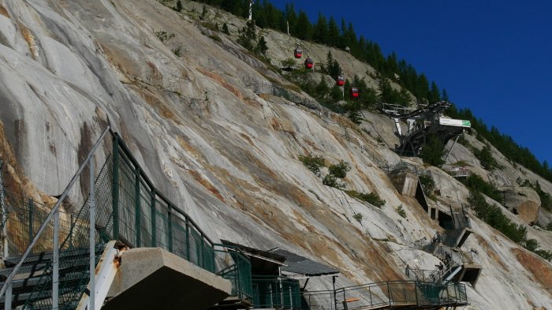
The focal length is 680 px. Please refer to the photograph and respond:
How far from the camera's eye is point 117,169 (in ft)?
28.8

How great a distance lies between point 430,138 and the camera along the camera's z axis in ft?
255

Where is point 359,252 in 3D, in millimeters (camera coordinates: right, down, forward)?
(3960, 4616, 31820)

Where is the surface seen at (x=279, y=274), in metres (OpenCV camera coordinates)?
(0.11, 3.75, 21.02)

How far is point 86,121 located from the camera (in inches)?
770

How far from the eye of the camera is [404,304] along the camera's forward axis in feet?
82.8

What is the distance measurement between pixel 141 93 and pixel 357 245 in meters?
13.8

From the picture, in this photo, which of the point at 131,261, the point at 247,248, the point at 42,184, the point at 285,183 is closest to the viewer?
the point at 131,261

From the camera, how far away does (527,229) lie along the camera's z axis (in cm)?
6796

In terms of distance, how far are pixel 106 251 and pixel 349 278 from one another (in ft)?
67.9

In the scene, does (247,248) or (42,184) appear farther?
(247,248)

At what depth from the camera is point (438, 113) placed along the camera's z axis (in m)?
78.3

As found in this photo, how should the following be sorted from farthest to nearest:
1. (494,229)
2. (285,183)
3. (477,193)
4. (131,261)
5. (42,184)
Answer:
(477,193) > (494,229) > (285,183) > (42,184) > (131,261)

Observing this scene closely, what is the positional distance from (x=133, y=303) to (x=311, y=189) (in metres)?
29.1

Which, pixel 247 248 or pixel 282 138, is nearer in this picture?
pixel 247 248

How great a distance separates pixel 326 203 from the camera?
3647 cm

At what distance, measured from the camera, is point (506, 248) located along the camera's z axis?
166 ft

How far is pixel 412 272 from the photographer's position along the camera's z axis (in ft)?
114

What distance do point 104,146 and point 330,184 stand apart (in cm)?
2418

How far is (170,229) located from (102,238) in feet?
8.39

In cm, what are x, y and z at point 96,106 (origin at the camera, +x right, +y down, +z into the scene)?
(-550, -149, 2128)

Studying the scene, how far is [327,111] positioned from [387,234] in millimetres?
26236

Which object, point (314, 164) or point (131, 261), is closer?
point (131, 261)
